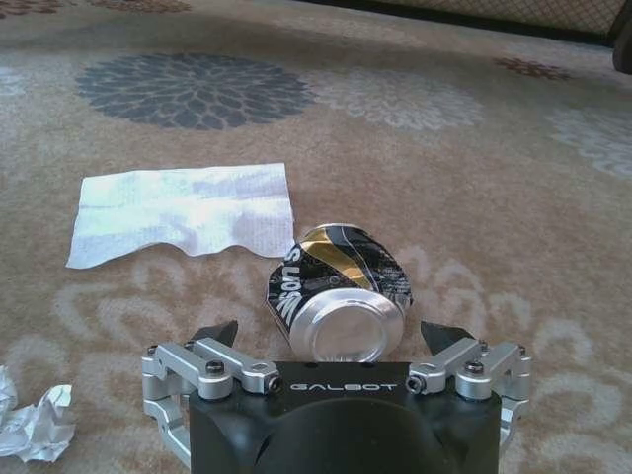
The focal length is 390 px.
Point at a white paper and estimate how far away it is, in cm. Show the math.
Position in the image: (186, 211)
Opposite edges: (74, 221), (291, 208)
Size in pixels = sqrt((291 - 74)**2 + (221 - 208)**2) = 217 px
Actual size ~ 18.4 cm
Depth = focal length * actual size / size in pixels = 390 * 18.4 / 217 = 33.1 cm
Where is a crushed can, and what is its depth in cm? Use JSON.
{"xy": [338, 292], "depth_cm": 21.9}
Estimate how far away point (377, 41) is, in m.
1.080
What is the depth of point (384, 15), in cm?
150.0
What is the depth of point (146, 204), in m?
0.341
